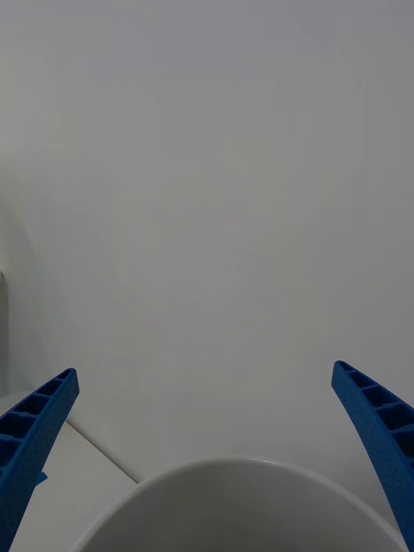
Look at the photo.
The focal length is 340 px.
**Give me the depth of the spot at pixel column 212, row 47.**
Depth: 25.9 centimetres.

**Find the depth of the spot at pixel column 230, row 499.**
25.8 centimetres from the camera.

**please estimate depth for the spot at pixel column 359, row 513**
The depth is 20.9 centimetres.

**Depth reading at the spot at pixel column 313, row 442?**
Roughly 27.5 centimetres.

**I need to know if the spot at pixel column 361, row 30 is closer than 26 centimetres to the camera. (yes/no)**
Yes

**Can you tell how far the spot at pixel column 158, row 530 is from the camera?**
Looks like 24.5 centimetres.

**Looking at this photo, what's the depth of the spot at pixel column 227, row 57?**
Depth: 25.3 centimetres.

